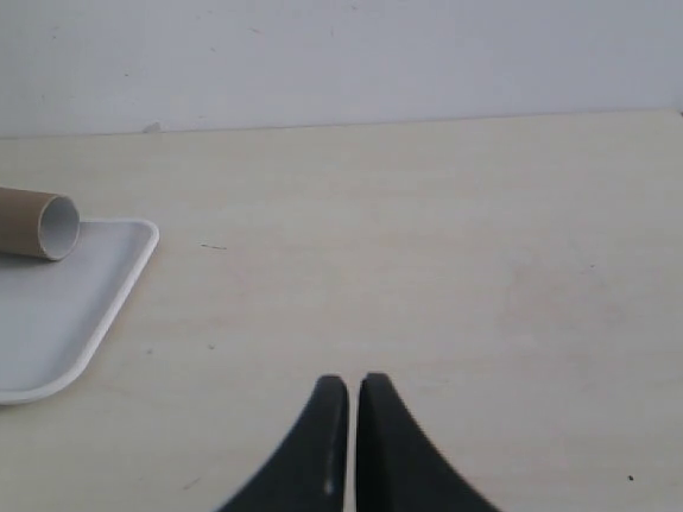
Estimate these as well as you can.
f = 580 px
> The tray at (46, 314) right of the gripper? (Y/N)
N
> The brown cardboard tube right of the gripper? (Y/N)
N
> Tool tip moves 24 inches along its heading. Still short of the tray afterwards? (Y/N)
N
